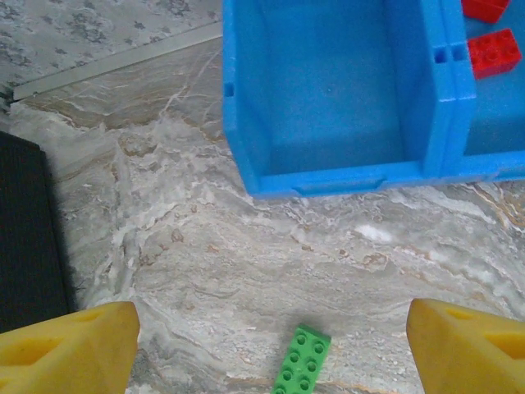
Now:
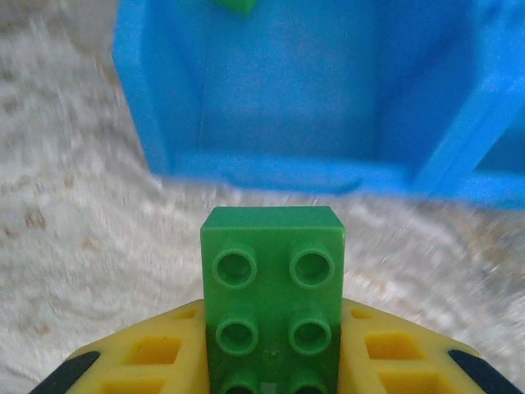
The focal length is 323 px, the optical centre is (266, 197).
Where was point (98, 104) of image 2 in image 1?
[205, 157]
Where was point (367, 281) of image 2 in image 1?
[414, 251]
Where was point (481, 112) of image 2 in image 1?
[447, 117]
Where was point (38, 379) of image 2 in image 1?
[192, 340]
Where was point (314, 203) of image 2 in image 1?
[363, 198]
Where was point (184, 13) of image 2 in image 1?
[253, 91]
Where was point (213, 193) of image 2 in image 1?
[288, 201]
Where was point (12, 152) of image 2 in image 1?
[158, 196]
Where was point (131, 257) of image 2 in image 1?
[239, 254]
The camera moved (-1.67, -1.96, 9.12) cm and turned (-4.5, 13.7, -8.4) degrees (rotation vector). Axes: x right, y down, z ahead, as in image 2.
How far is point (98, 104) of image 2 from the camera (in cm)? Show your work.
In image 1: (205, 157)
Lens distortion: small
Without the rotation = (205, 157) rotated by (4.5, -13.7, 8.4) degrees = (128, 111)
Shift in x = 128 - 98 = 30 px
Pixels from centre = 128 - 266 = -138 px
Depth = (focal length × move right - pixels from centre × move ahead) / shift = (323 × (-1.67) - (-138) × 9.12) / 30 = (-539.41 - (-1258.56)) / 30 = 719.15 / 30 = 24.0 cm
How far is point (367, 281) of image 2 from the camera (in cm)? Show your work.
In image 1: (414, 251)
Lens distortion: small
Without the rotation = (414, 251) rotated by (4.5, -13.7, 8.4) degrees = (321, 236)
Shift in x = 321 - 367 = -46 px
Pixels from centre = 321 - 266 = 55 px
Depth = (focal length × move right - pixels from centre × move ahead) / shift = (323 × (-1.67) - 55 × 9.12) / (-46) = (-539.41 - 501.6) / (-46) = -1041.01 / (-46) = 22.6 cm
